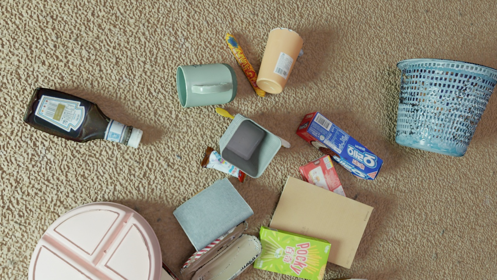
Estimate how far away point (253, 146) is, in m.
0.660
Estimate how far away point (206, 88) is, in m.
0.656
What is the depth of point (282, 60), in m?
0.720
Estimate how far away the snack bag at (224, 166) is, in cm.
74.2
